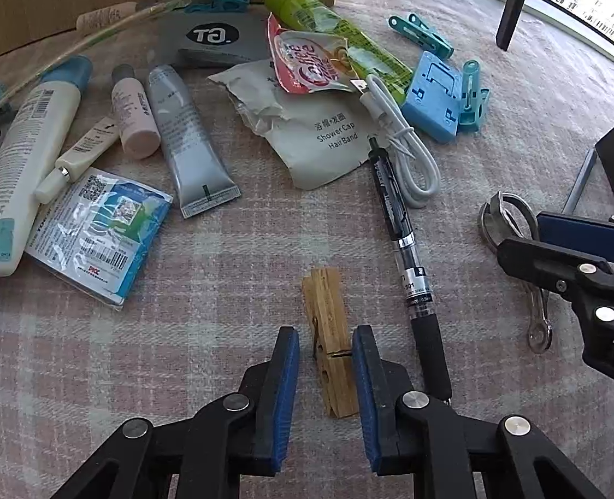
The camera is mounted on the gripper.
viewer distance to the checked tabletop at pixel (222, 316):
15 cm.
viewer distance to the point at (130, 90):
17 cm.
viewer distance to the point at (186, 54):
20 cm.
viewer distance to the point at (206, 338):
15 cm.
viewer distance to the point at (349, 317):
16 cm.
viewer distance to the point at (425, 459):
6 cm.
